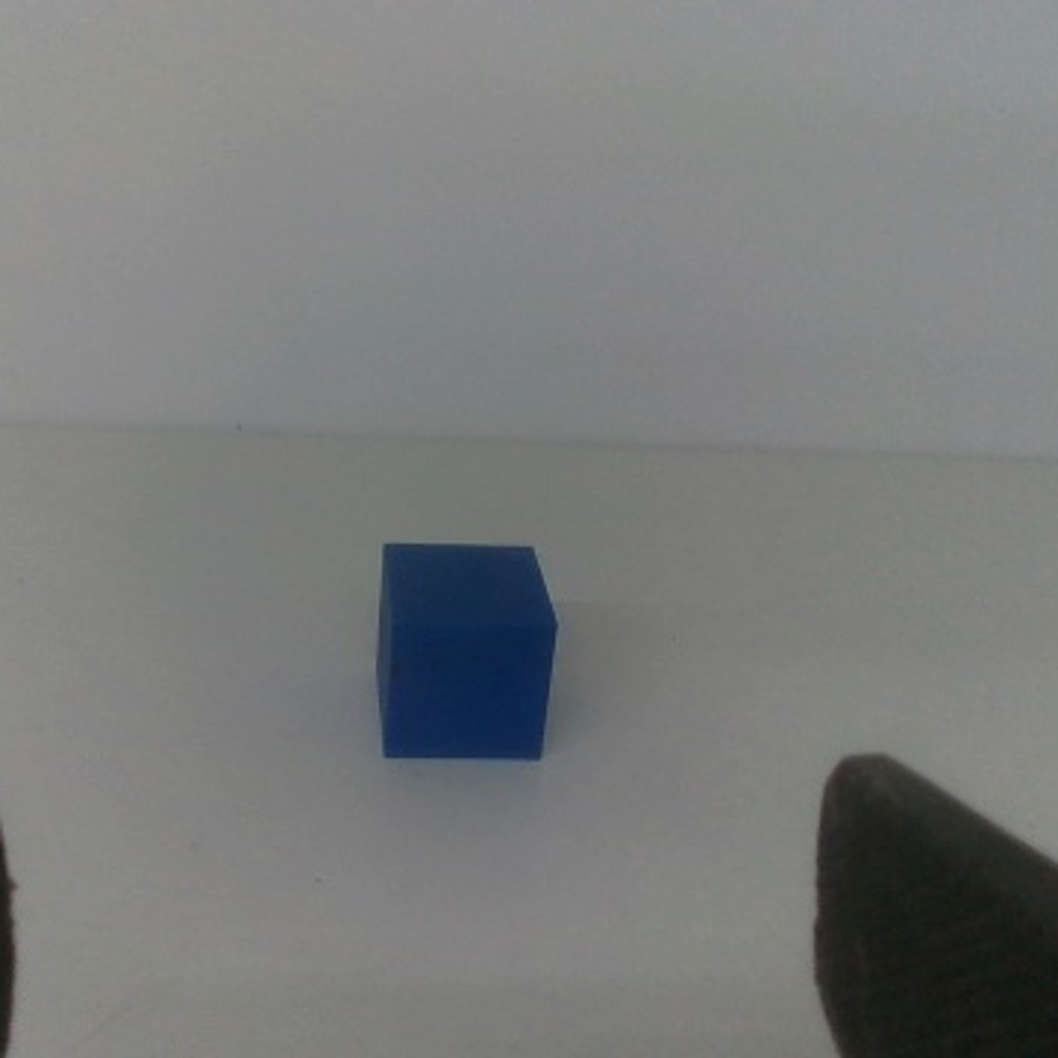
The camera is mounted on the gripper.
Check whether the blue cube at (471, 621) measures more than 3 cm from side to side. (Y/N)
Y
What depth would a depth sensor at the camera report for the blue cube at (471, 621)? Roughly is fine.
I'd say 39 cm.
